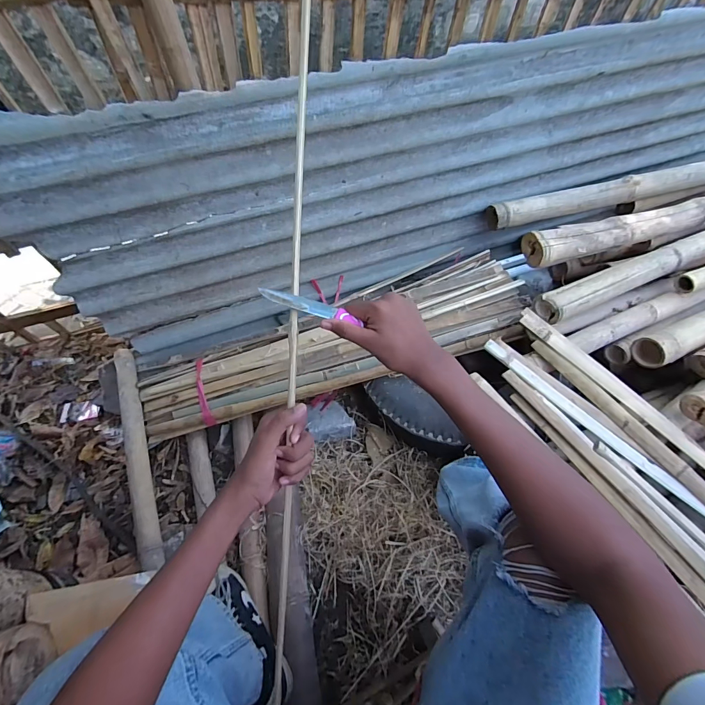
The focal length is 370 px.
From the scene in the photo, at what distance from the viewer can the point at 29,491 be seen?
0.92 m

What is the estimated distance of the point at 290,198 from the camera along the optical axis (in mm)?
834

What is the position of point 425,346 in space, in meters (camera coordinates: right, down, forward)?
(0.081, -0.008, 0.413)

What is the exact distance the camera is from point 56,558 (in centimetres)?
83.3

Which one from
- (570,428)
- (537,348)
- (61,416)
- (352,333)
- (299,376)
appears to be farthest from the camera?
(61,416)

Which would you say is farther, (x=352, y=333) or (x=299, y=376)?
(x=299, y=376)

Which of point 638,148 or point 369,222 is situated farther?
point 638,148

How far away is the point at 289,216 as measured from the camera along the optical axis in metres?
0.86

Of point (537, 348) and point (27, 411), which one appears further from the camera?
point (27, 411)

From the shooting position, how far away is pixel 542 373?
2.461 ft

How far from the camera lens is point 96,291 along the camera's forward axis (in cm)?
84.3

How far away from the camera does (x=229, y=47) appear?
0.77 m

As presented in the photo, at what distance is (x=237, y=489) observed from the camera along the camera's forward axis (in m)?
0.39

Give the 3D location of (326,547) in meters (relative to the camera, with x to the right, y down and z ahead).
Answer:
(-0.059, 0.440, 0.844)

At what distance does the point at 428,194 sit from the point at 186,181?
0.58 m

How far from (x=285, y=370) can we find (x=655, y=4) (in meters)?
1.36

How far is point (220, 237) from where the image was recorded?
2.783 ft

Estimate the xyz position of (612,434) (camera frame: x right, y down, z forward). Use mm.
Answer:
(497, 155, 711)

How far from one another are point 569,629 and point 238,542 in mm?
671

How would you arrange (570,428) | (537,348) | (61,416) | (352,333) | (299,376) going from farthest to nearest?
(61,416), (299,376), (537,348), (570,428), (352,333)

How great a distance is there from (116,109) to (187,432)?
68.6 centimetres

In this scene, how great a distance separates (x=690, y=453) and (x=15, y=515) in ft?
4.83

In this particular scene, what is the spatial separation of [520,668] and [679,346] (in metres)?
0.76
